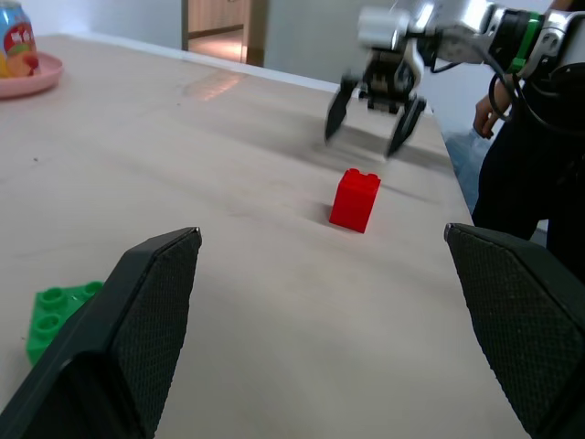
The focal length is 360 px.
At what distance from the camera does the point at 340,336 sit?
0.668ft

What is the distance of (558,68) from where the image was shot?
0.357 meters

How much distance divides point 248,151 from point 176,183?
0.340ft

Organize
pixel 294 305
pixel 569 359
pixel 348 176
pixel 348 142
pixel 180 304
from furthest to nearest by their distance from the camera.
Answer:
pixel 348 142 > pixel 348 176 > pixel 294 305 > pixel 180 304 > pixel 569 359

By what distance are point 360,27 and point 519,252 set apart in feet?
1.046

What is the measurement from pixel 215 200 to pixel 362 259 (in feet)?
0.427

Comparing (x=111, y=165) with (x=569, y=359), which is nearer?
(x=569, y=359)

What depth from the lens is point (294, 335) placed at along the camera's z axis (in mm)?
200

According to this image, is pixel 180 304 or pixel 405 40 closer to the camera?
pixel 180 304

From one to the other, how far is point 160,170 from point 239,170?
74 millimetres

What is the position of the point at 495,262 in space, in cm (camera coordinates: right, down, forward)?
(4.5, 0.9, 7.9)

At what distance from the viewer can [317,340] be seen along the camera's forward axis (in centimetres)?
19.8

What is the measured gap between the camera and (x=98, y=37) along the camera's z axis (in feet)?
2.617

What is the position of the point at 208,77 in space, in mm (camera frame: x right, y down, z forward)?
(-148, -253, 634)

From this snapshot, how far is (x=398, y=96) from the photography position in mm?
388

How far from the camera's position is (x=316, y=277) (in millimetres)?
242

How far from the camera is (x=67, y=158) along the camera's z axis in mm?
327

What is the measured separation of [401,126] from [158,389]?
0.369 m

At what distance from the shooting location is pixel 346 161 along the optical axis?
408 millimetres

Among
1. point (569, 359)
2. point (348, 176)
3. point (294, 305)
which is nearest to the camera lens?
point (569, 359)

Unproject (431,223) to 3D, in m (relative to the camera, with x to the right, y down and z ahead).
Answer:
(0.125, 0.003, 0.324)

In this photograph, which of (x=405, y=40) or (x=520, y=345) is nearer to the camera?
(x=520, y=345)

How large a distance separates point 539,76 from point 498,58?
52 millimetres
